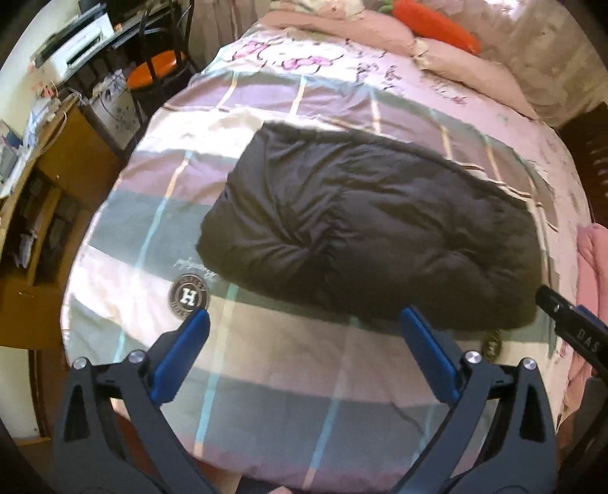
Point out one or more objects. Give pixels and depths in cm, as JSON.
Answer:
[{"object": "plaid bedspread", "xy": [288, 364], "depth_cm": 34.7}, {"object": "dark padded jacket", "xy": [364, 231], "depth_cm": 27.6}]

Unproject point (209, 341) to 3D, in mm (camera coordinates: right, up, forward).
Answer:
(-158, -167, 351)

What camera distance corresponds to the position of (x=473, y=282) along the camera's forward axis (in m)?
0.26

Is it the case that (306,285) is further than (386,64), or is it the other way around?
(386,64)

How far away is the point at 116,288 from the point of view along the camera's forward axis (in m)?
0.37

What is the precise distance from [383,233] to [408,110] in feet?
1.55

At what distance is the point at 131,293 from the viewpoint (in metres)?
0.37

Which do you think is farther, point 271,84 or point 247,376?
point 271,84

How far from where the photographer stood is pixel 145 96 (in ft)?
2.77

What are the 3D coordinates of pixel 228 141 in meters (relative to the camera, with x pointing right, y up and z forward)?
(-0.164, 0.224, 0.465)

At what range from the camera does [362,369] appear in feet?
1.13

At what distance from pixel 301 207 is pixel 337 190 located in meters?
0.05

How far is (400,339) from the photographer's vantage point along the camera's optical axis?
0.36 meters

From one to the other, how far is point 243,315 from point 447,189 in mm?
378

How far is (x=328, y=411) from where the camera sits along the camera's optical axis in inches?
12.62

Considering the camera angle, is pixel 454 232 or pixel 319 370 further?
pixel 319 370

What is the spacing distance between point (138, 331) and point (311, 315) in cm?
33.6
